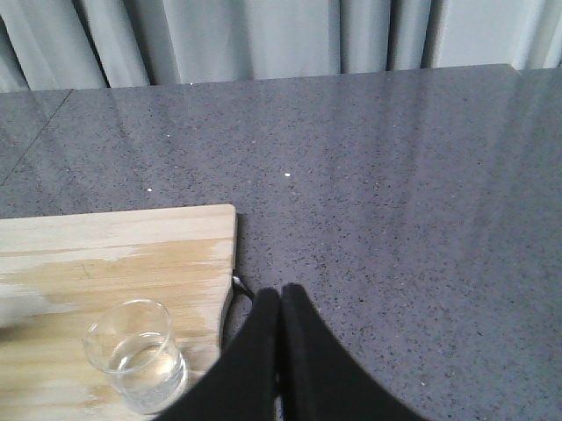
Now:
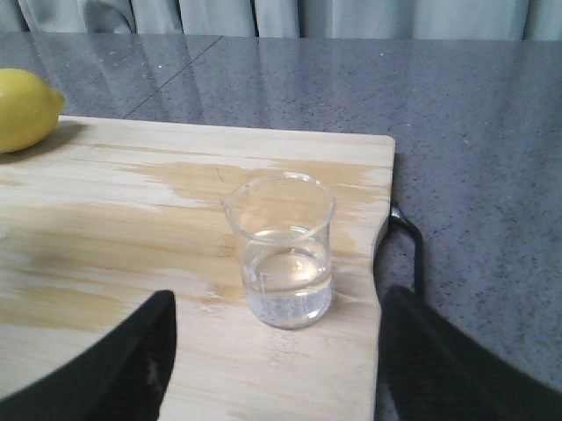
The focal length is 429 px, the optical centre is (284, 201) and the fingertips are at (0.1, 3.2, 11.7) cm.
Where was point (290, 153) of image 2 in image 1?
[147, 236]
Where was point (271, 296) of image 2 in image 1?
[139, 395]
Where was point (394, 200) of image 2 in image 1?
[239, 265]
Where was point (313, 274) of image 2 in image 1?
[170, 365]
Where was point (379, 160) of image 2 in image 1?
[223, 231]
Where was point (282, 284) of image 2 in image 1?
[146, 382]
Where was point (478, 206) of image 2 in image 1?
[300, 258]
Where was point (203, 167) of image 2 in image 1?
[69, 265]
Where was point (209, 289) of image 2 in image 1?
[89, 393]
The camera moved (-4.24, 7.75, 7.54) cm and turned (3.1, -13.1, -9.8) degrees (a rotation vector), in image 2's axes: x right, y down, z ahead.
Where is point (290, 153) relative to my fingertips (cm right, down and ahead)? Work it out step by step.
Match in image 1: (147, 236)
Lens distortion: small
With the camera's turn undone = (147, 236) rotated by (-3.1, 13.1, 9.8) degrees = (243, 243)
Shift in y = 243 − 153 = 90 px
Pixels from centre = 243 − 201 = 42 px
Depth = (focal length × move down − pixels from centre × move ahead) / shift = (429 × 7.75 − 42 × 7.54) / 90 = (3324.75 − 316.68) / 90 = 3008.07 / 90 = 33.4 cm
Right of the camera = (x − centre x) × depth / focal length = (290 − 284) × 33.4 / 429 = 0.5 cm
Down from the camera = (y − centre y) × depth / focal length = (153 − 201) × 33.4 / 429 = -3.7 cm
Offset = (right, down, depth) − fingertips = (0.5, -3.7, 33.4) − (0.1, 3.2, 11.7) = (0.4, -6.9, 21.7) cm
Would closing now pinch that exact spot? no
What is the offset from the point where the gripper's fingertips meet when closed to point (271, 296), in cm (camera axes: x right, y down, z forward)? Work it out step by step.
Match in image 1: (139, 395)
Lens distortion: small
With the camera's turn undone = (139, 395) rotated by (-3.1, 13.1, 9.8) degrees = (208, 393)
Shift in y = 393 − 296 = 97 px
Pixels from centre = 393 − 201 = 192 px
Depth = (focal length × move down − pixels from centre × move ahead) / shift = (429 × 7.75 − 192 × 7.54) / 97 = (3324.75 − 1447.68) / 97 = 1877.07 / 97 = 19.4 cm
Right of the camera = (x − centre x) × depth / focal length = (271 − 284) × 19.4 / 429 = -0.6 cm
Down from the camera = (y − centre y) × depth / focal length = (296 − 201) × 19.4 / 429 = 4.3 cm
Offset = (right, down, depth) − fingertips = (-0.6, 4.3, 19.4) − (0.1, 3.2, 11.7) = (-0.7, 1.1, 7.7) cm
Would closing now pinch that exact spot? no
